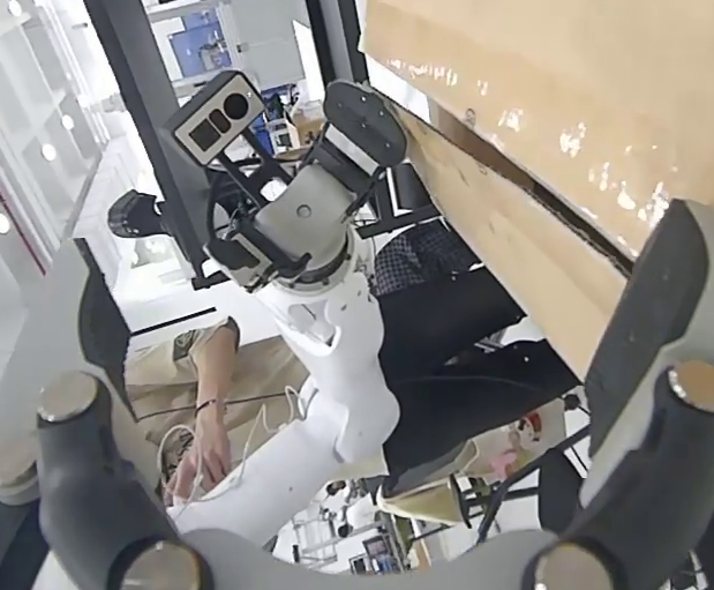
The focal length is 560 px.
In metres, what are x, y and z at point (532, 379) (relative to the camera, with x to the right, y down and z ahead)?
(0.333, 0.176, 1.121)

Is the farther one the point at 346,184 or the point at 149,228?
the point at 149,228

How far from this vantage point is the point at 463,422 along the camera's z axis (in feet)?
3.500

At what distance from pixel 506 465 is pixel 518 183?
4.668 feet

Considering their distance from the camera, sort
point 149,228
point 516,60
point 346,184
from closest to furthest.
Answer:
point 516,60 → point 346,184 → point 149,228

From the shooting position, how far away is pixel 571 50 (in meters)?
0.132

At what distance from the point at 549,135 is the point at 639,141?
0.036 metres

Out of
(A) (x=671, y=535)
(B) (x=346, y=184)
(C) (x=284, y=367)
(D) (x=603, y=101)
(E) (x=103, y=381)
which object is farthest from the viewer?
(C) (x=284, y=367)

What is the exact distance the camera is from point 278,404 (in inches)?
42.81

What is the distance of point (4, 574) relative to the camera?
0.078 m

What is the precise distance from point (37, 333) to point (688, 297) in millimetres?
101

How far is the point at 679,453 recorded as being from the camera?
0.069m

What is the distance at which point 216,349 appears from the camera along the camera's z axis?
1126mm

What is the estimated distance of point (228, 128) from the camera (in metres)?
0.371

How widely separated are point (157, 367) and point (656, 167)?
4.004 ft

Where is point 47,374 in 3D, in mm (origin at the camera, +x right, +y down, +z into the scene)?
(-47, 12, 89)

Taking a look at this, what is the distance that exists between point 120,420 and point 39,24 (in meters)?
6.031

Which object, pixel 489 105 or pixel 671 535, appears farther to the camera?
pixel 489 105

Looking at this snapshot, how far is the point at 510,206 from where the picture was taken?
209 millimetres

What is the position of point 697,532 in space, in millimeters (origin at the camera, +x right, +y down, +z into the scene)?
(39, 28, 67)

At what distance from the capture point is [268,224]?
0.343 meters

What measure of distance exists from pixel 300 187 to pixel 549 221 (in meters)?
0.199

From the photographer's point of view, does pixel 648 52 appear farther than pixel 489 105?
No
